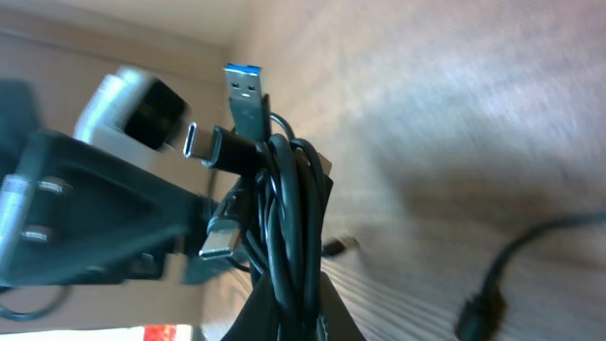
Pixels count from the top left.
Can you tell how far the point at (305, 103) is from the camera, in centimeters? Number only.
35.7

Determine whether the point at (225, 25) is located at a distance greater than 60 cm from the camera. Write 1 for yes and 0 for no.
1

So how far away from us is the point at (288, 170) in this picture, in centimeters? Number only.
9.2

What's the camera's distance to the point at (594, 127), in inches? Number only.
4.6

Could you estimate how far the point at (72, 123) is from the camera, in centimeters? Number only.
75.0

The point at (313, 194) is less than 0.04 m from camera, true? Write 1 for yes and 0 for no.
0

